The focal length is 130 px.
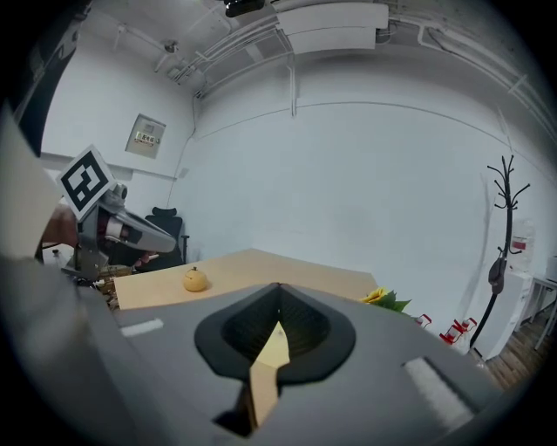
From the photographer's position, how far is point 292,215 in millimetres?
1014

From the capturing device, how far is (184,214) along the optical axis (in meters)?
1.76

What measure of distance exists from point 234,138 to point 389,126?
150.4 cm

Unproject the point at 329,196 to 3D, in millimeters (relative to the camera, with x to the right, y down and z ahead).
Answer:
(362, -187, 893)

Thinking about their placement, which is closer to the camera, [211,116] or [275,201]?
[275,201]

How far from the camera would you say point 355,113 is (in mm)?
773

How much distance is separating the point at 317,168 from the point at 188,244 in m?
1.93

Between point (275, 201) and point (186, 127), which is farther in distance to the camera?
point (186, 127)

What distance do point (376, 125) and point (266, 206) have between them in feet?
3.66

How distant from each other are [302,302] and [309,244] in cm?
91.3

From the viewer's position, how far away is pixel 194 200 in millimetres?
1621

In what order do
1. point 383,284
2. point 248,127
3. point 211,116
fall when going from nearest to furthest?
1. point 383,284
2. point 248,127
3. point 211,116

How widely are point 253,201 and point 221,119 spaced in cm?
137.3

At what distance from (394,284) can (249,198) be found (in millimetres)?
1360

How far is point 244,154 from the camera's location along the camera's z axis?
4.044 ft

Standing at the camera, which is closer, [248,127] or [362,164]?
[362,164]

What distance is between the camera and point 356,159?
0.80 metres

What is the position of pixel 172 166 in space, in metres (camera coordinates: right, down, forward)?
(-1.698, -0.889, 1.658)

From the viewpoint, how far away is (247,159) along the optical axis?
121.5 centimetres

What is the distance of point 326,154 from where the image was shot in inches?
35.05

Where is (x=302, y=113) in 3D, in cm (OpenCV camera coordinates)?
(21.8, -99.1, 96.1)

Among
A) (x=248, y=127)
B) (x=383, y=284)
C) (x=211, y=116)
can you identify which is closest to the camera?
(x=383, y=284)

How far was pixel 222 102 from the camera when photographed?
1.47m
